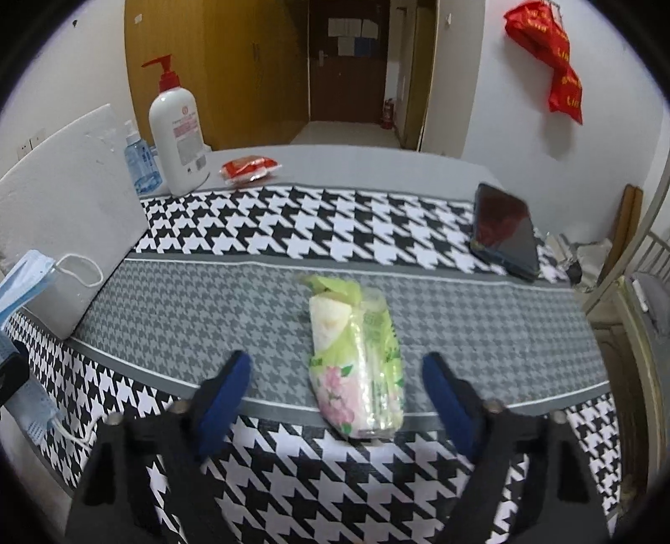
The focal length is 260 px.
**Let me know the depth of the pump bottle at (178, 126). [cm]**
The depth is 22.2 centimetres.

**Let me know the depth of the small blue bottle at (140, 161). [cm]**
The depth is 27.1 centimetres.

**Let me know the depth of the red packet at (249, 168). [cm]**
The depth is 27.4 centimetres.

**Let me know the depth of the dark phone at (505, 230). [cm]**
The depth is 22.0 centimetres.

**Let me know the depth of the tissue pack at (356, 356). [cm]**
The depth is 11.4 centimetres.

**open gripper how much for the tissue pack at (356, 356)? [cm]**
Probably around 4.6 centimetres.

